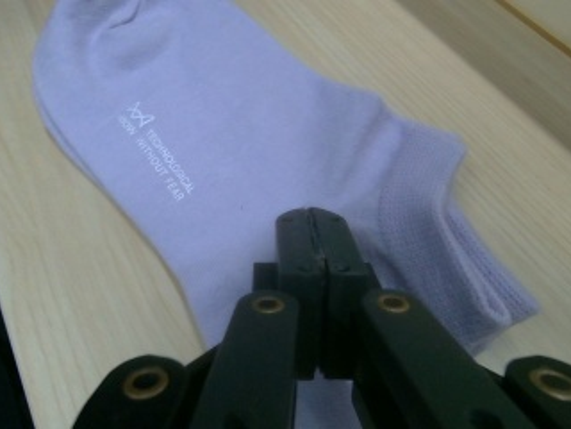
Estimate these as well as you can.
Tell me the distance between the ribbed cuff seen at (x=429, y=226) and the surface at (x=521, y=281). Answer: ~35 mm
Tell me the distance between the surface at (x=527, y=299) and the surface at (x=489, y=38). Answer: ~102 mm
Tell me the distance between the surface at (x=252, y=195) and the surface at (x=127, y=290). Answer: ~48 mm
